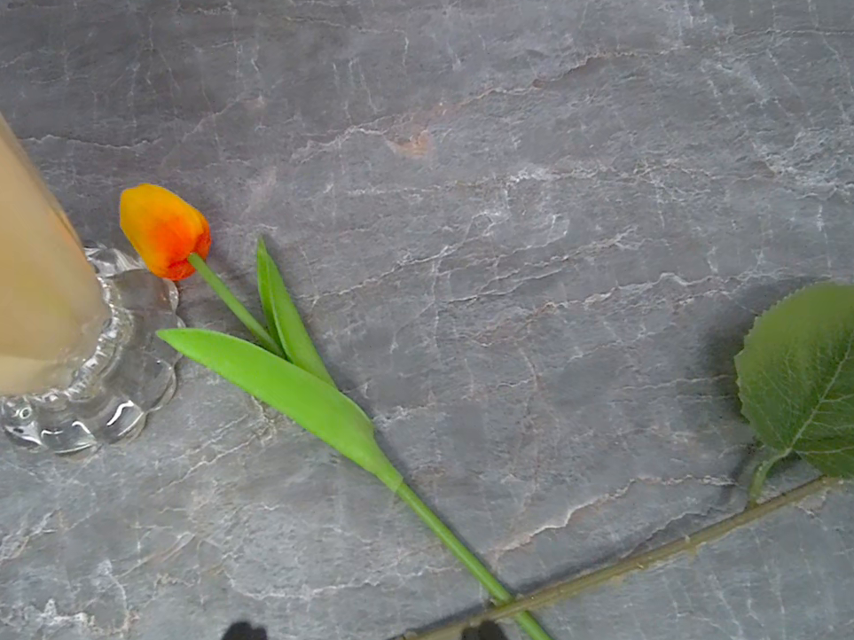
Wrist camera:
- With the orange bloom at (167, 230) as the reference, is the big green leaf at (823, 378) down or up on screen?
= down
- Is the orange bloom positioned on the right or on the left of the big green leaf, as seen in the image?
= left
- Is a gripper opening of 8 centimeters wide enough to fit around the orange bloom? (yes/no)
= yes
